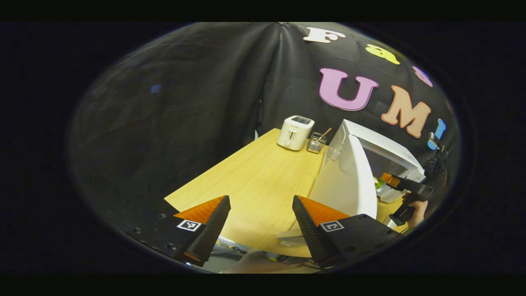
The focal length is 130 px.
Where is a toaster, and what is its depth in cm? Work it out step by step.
Position in the image: (295, 131)
Edge pixels: (281, 126), (307, 138)
Span in the image = √((307 - 281)² + (138 - 126)²) = 29 px
Real span ≈ 12.9 cm
Distance from the camera = focal length × real span / span in the image = 130 × 12.9 / 29 = 57.8 cm
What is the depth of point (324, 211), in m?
0.097
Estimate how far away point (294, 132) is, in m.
0.551
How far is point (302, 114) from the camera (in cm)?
72.2
